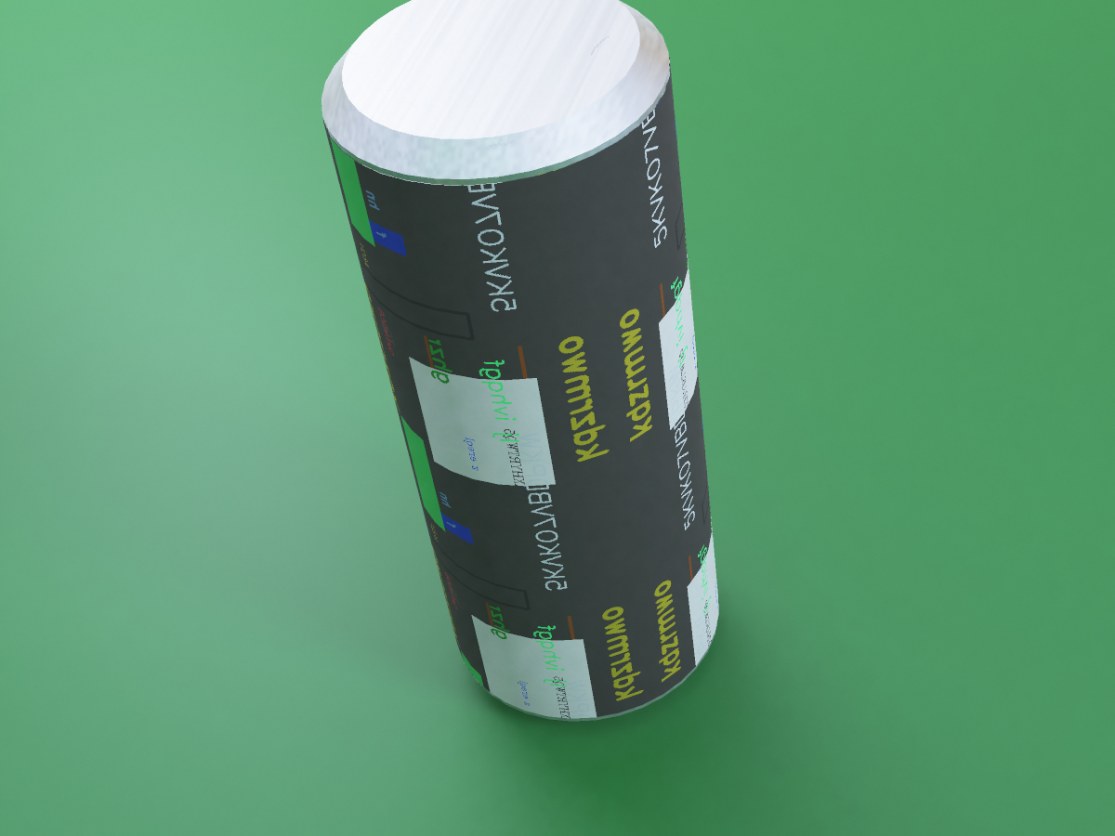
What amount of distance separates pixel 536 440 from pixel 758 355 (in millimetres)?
137

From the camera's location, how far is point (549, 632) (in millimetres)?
308

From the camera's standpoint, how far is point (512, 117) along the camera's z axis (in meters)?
0.24

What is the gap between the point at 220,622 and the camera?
36.1 centimetres

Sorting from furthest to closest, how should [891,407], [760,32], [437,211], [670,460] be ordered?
[760,32] → [891,407] → [670,460] → [437,211]

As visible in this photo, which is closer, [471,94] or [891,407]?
[471,94]

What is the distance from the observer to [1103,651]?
0.33 m

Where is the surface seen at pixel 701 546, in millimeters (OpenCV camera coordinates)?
(27, 24, 316)

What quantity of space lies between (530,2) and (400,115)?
3.4 centimetres

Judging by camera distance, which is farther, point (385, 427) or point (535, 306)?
point (385, 427)

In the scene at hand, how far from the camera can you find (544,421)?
0.27 metres

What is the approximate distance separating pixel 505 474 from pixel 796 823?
0.09 meters

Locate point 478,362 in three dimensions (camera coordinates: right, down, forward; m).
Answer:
(-0.012, -0.009, 0.265)

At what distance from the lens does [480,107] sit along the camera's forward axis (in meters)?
0.25

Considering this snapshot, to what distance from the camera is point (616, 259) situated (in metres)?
0.26

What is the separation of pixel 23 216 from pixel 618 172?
282 mm

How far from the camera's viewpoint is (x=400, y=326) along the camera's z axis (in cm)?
26.9
